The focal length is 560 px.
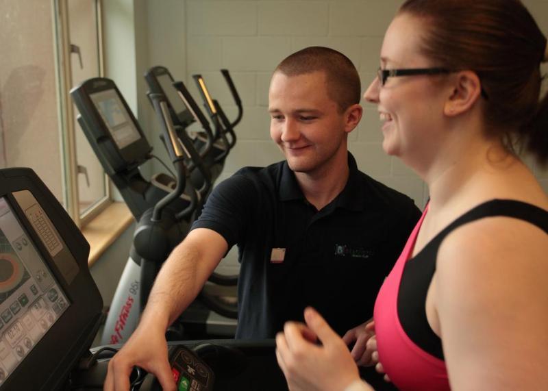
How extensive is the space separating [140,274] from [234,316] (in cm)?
90

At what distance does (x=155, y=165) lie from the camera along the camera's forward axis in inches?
145

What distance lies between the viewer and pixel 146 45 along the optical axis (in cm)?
349

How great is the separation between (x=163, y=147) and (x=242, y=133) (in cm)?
52

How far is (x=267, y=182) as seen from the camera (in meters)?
1.51

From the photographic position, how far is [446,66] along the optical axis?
0.78 metres

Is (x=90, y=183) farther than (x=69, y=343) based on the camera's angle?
Yes

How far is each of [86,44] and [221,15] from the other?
0.85 metres

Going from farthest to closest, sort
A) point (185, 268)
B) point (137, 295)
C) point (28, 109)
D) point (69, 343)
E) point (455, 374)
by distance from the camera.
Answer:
point (28, 109)
point (137, 295)
point (185, 268)
point (69, 343)
point (455, 374)

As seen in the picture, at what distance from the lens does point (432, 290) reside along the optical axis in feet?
2.52

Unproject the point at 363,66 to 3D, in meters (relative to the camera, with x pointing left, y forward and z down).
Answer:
(-0.56, 3.52, -0.81)

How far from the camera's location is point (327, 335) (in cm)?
82

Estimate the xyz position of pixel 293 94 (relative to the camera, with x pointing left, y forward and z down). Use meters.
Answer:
(-0.05, 1.42, -0.25)

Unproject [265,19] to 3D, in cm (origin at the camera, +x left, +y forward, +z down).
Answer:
(5, 349, -109)

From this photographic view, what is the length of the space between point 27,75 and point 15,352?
1983 mm

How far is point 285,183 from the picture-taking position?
150cm

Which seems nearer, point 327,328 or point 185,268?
point 327,328

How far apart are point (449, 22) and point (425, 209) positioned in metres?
0.41

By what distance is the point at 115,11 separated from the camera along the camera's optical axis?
128 inches

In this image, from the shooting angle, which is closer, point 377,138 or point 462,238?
point 462,238

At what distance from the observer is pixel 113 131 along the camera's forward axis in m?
2.08

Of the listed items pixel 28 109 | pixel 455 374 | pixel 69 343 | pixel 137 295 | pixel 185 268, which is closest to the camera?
pixel 455 374

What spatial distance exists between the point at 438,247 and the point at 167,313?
1.74ft
